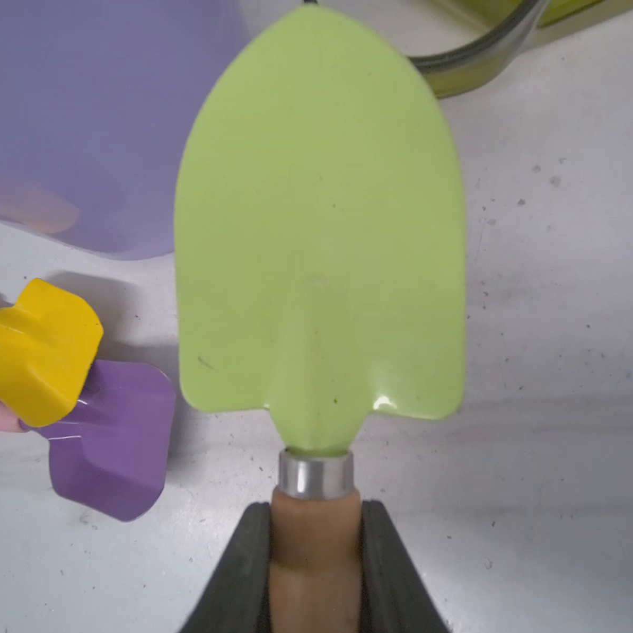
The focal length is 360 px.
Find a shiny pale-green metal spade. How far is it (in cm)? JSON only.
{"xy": [319, 219], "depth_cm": 8.3}
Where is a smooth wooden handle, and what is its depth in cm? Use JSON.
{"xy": [314, 552], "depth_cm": 7.5}
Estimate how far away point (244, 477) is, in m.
0.18
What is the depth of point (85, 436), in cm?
20.0
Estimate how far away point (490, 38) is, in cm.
13.9
